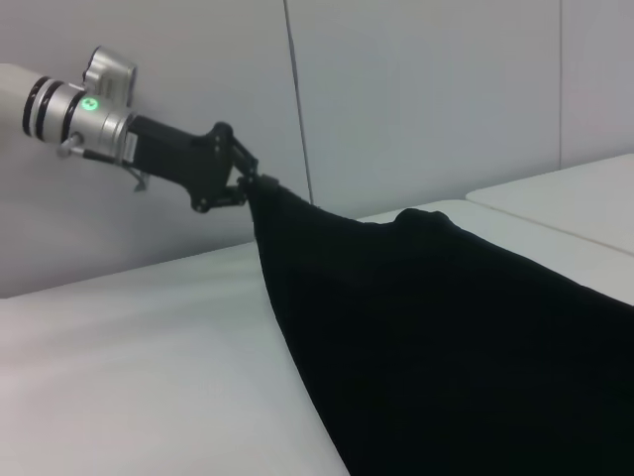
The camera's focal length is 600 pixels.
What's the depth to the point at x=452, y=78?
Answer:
806 mm
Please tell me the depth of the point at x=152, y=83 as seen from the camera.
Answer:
684 mm
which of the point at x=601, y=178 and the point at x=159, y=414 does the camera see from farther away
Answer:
The point at x=601, y=178
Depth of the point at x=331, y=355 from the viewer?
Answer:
441 mm
